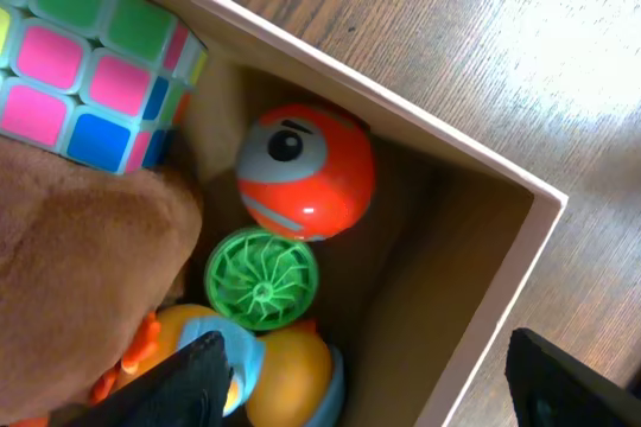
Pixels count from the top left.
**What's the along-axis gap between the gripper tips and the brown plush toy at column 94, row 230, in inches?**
Along where the gripper points, the separation between its tips and the brown plush toy at column 94, row 230 is 1 in.

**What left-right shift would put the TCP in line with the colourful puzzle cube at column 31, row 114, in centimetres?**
Lining my fingers up with the colourful puzzle cube at column 31, row 114 takes a sideways move of 10 cm to the left.

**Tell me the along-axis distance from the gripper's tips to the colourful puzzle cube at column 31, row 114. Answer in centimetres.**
The fingertips would draw level with the colourful puzzle cube at column 31, row 114 after a forward move of 4 cm.

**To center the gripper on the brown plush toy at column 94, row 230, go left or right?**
With respect to the fingers, the brown plush toy at column 94, row 230 is located on the left.

